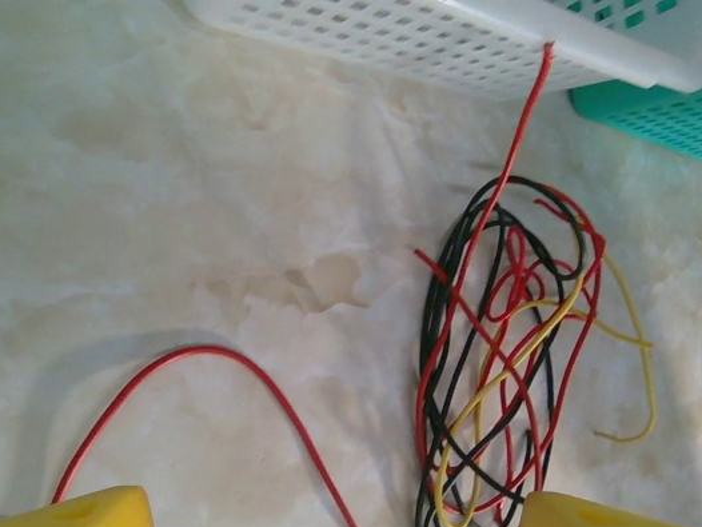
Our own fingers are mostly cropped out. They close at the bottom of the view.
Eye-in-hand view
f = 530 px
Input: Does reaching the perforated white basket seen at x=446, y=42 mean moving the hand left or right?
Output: right
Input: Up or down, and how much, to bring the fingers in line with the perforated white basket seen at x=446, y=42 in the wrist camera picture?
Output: 8.2 centimeters up
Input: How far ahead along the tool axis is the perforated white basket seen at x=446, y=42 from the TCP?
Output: 17.8 centimeters
